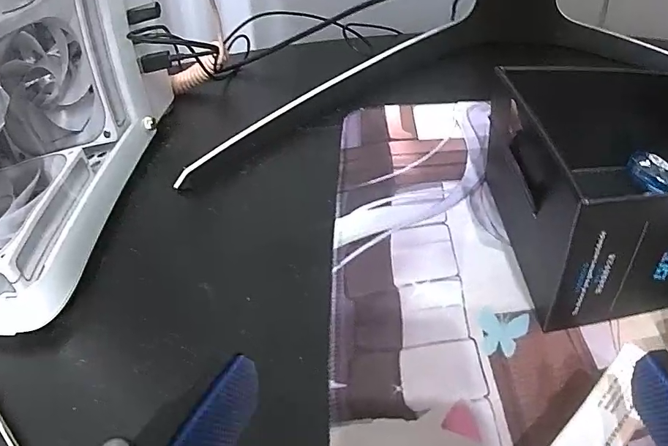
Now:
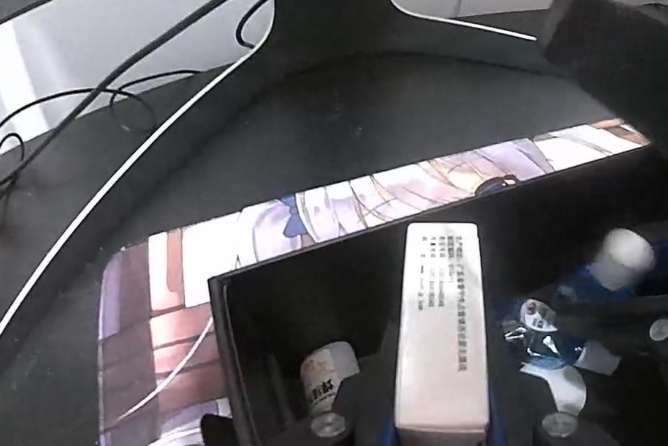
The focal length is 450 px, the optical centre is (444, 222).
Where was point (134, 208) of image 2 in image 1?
[361, 94]
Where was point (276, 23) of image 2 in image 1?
[477, 6]
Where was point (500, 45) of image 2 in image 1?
[635, 52]
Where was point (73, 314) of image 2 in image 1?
[311, 139]
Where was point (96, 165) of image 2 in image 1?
[324, 69]
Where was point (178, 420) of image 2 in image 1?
[410, 188]
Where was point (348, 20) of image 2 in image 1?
[528, 14]
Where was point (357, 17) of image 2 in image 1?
[534, 14]
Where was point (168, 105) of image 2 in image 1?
[382, 47]
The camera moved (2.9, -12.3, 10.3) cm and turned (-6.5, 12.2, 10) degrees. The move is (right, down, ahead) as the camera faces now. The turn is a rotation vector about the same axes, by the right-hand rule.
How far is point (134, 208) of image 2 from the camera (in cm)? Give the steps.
In image 1: (361, 94)
Lens distortion: too large to triangulate
Estimated depth ~ 23.2 cm
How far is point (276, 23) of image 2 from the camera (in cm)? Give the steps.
In image 1: (477, 6)
Lens distortion: too large to triangulate
Estimated depth ~ 30.5 cm
